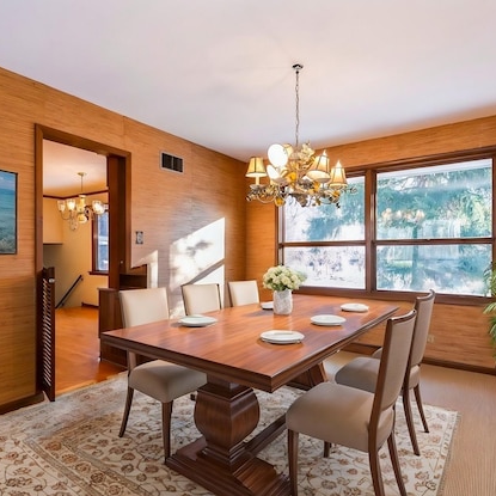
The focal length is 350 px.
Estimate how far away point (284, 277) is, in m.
2.76
